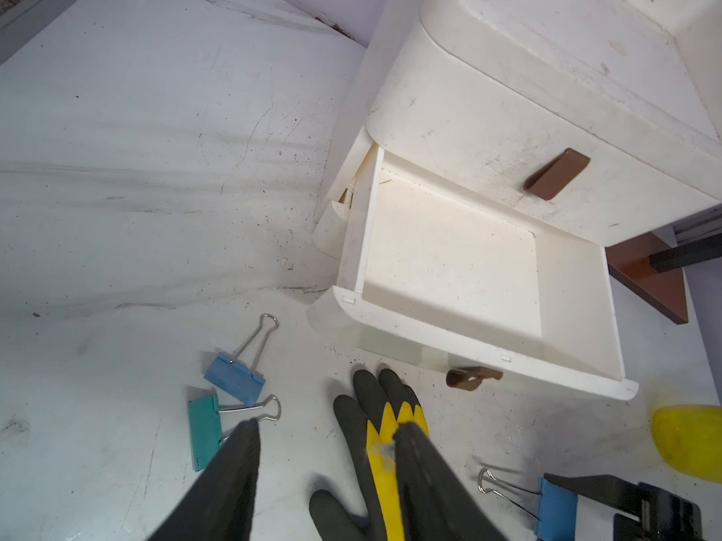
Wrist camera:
which one closer to camera, the surface at 34,446 or the surface at 685,241? Reply in plain English.
Answer:
Going with the surface at 34,446.
which one closer to camera, the surface at 196,391 or the surface at 513,49? Reply in plain English.
Answer:
Going with the surface at 513,49.
which one closer to camera, the surface at 390,396 or the surface at 215,69? Reply in plain English.
Answer:
Going with the surface at 390,396.
Does the surface at 391,493 sit beyond the 600 mm mark from the camera? (Y/N)
Answer:
N
I need the actual distance from the surface at 390,396 to the surface at 685,241, not the on-screen one. (Unit: millimeters) Reply in plain English.
Answer:
I'd say 782 mm.
need distance the surface at 391,493 to the surface at 34,446
(Unit: millimeters) Reply in plain English.
Answer:
284 mm
